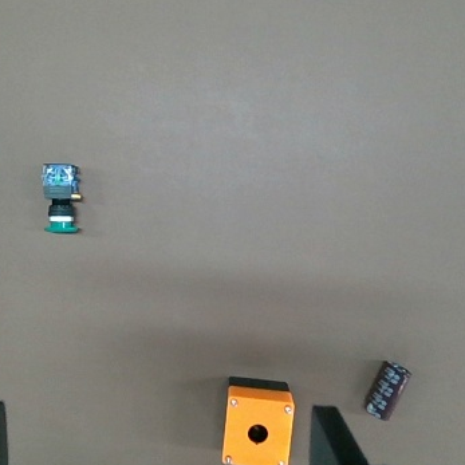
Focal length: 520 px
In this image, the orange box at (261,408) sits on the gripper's right.
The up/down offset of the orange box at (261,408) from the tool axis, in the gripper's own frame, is 178 millimetres down.
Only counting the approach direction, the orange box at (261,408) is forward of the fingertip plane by 378 millimetres.
